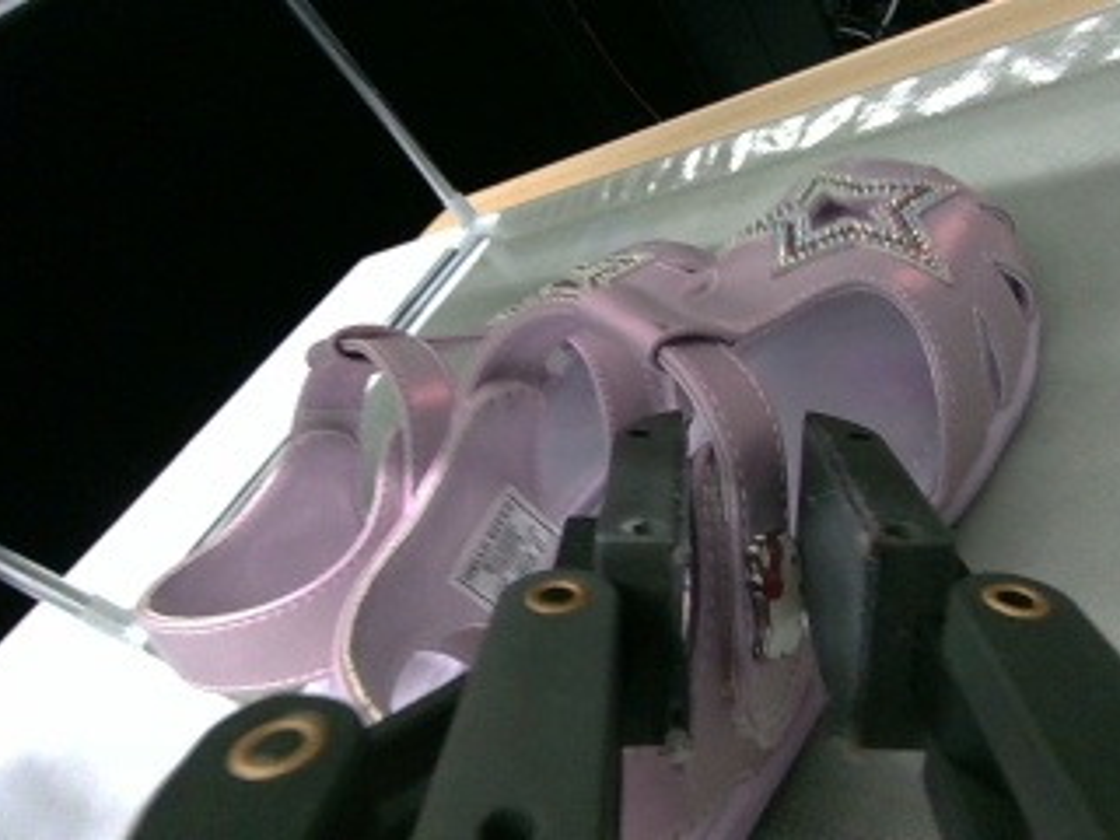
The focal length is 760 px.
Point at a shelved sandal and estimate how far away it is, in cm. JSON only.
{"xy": [264, 638], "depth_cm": 13.4}
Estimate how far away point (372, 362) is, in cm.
16.5
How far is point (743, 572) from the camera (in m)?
0.095
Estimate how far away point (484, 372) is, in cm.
14.1
